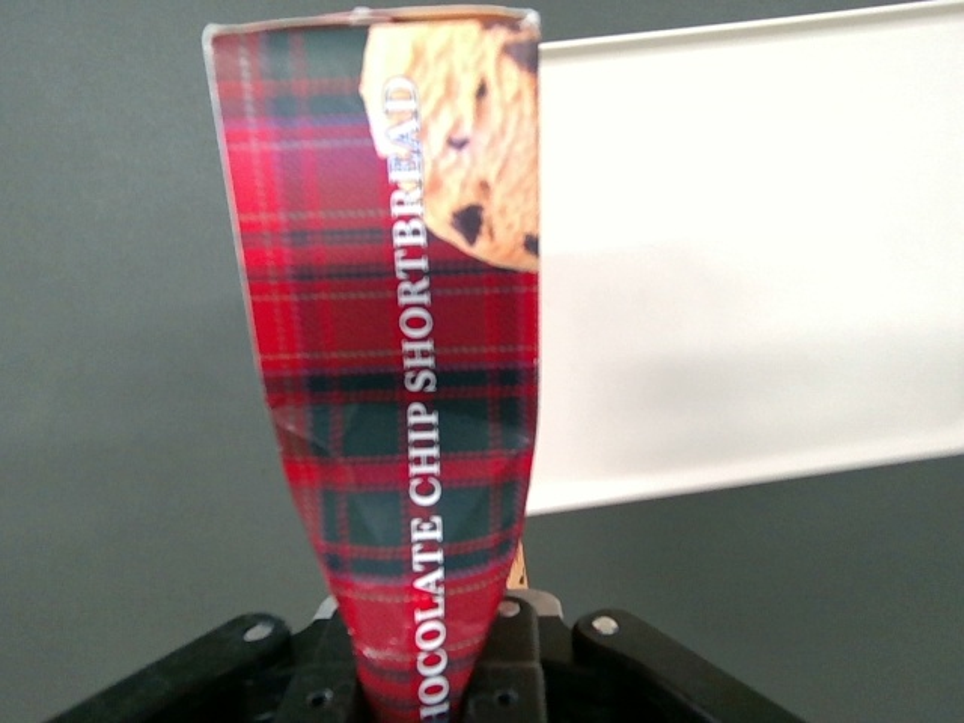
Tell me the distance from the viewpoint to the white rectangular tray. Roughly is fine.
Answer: 14 inches
